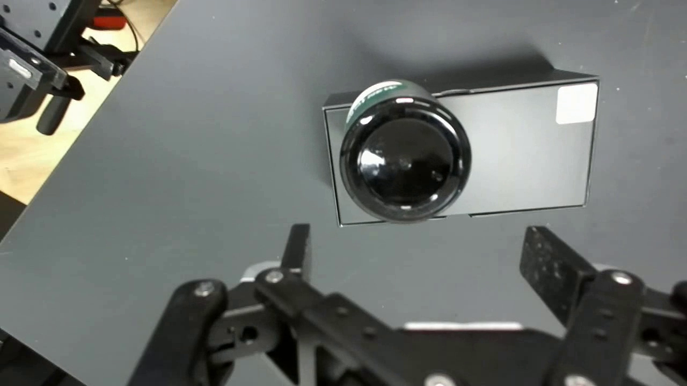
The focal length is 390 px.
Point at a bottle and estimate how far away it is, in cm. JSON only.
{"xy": [404, 160], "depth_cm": 18.7}
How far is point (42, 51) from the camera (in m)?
0.363
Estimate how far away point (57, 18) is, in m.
0.352
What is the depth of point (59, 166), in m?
0.412
